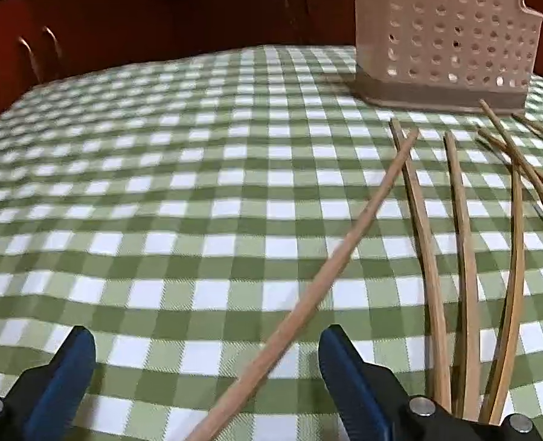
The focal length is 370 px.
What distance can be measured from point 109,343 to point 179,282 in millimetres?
41

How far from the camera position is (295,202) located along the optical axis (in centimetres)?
20.2

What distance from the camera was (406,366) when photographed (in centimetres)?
12.7

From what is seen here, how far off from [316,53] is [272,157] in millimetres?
251

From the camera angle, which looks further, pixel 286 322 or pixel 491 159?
pixel 491 159

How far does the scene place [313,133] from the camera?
26.0 centimetres

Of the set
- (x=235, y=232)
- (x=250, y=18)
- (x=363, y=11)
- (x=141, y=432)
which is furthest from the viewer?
(x=250, y=18)

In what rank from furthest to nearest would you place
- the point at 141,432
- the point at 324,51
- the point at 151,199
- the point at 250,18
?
the point at 250,18
the point at 324,51
the point at 151,199
the point at 141,432

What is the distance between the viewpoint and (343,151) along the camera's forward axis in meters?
0.241

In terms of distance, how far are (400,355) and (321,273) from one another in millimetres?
49

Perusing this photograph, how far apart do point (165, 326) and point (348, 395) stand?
0.081 metres

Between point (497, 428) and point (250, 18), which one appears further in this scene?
point (250, 18)

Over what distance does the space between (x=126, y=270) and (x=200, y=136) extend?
13.2 cm

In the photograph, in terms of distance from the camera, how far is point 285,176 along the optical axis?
220 mm

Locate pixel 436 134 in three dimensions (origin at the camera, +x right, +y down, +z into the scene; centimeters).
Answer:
(12.9, -6.6, 26.2)

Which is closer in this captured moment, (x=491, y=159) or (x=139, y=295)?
(x=139, y=295)

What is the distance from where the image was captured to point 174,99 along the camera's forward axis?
1.052ft

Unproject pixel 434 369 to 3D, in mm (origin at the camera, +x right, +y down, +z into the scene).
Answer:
(64, 54, 124)

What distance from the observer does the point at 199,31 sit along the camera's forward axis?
0.802m

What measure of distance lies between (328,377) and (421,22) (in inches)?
10.49

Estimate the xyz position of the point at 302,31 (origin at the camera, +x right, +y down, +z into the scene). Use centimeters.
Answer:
(8.0, -40.1, 72.5)

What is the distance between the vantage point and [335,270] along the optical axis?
0.527 ft

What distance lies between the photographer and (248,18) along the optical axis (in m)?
0.744
